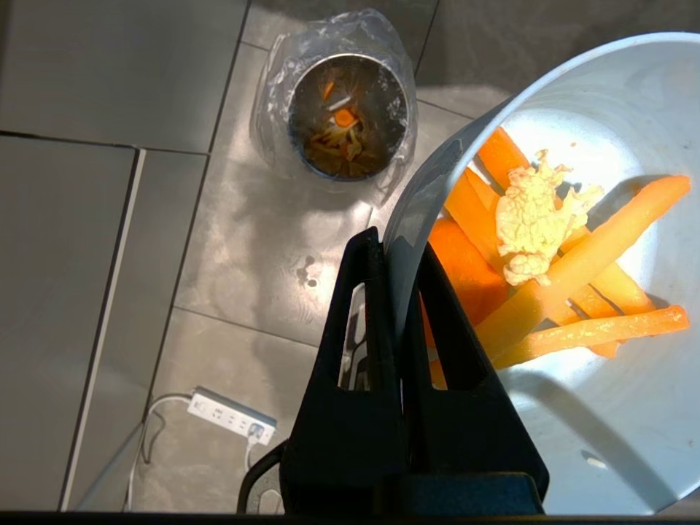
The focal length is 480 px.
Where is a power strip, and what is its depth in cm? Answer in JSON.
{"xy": [211, 407], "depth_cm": 110.6}
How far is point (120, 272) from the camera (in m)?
0.648
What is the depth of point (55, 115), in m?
0.397
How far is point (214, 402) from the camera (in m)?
1.104
